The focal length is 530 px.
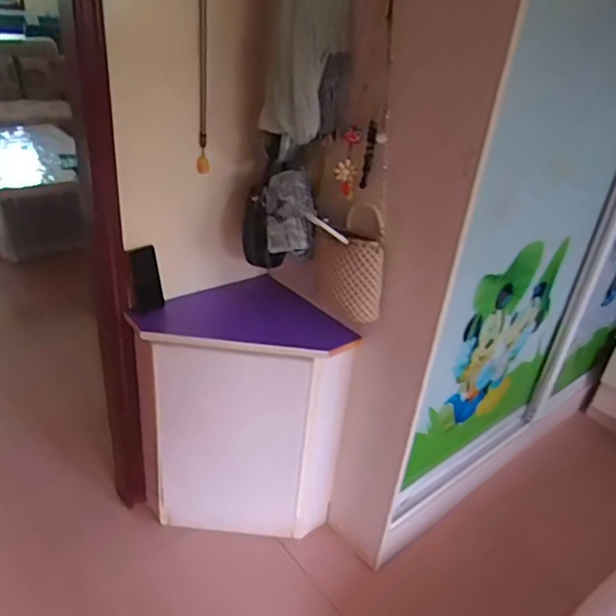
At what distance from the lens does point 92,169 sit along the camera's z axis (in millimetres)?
1111

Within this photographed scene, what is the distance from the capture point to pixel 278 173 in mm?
1222

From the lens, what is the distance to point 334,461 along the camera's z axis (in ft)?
5.174

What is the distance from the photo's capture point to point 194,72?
1.127 metres

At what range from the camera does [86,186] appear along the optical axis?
118.5cm

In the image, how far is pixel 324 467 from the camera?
5.075 ft

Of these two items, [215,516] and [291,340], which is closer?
[291,340]

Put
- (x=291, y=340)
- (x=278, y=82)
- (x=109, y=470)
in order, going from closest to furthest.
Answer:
1. (x=278, y=82)
2. (x=291, y=340)
3. (x=109, y=470)

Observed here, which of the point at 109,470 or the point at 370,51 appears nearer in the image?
the point at 370,51

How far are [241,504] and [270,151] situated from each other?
3.243ft

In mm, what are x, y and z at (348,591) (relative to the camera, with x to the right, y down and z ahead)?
(112, 777, 1457)

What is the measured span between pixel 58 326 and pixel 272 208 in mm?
1436

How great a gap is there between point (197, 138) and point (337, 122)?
327 millimetres

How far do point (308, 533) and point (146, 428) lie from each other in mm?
569

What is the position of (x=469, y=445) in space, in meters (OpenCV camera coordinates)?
(0.575, 0.491, 1.891)

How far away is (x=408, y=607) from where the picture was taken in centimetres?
144.7

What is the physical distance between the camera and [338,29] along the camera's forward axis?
1.019 m

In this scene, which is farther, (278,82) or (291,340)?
(291,340)

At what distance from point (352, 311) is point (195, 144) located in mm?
522

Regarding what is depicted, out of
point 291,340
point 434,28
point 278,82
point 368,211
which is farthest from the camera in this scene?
point 291,340

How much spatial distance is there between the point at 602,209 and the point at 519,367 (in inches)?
20.56

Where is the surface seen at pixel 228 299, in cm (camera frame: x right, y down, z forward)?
(-21.2, -2.1, 141.3)

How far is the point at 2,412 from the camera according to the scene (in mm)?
1871
